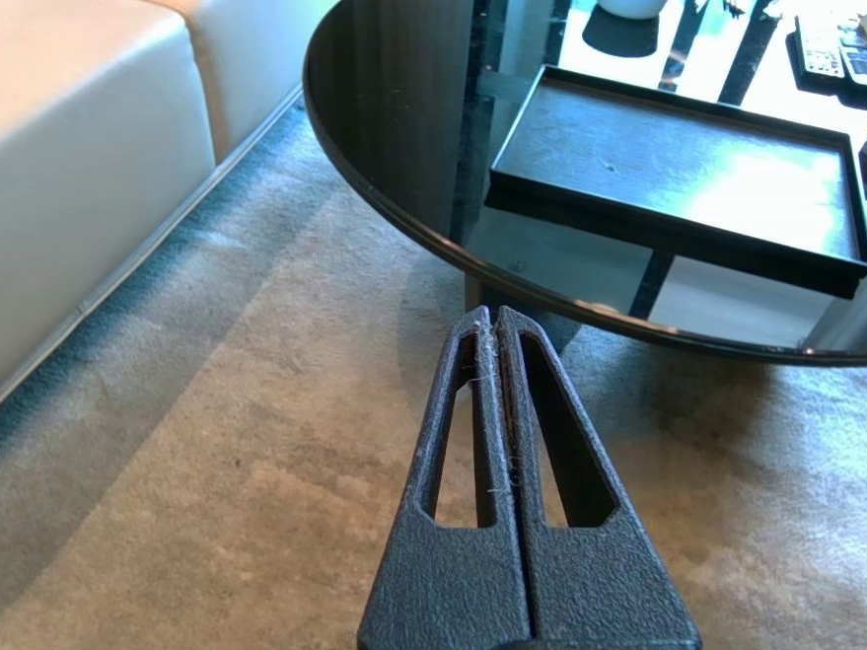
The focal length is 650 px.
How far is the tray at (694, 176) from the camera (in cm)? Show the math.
Actual span ≈ 36.3 cm
Endpoints: (511, 130), (866, 221)
Apparent span = sqrt((866 - 511)^2 + (221 - 130)^2) = 366 px
Depth = focal length * actual span / apparent span = 650 * 36.3 / 366 = 64.5 cm
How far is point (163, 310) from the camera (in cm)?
109.7
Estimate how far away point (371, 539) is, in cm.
85.0
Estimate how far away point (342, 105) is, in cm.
70.8
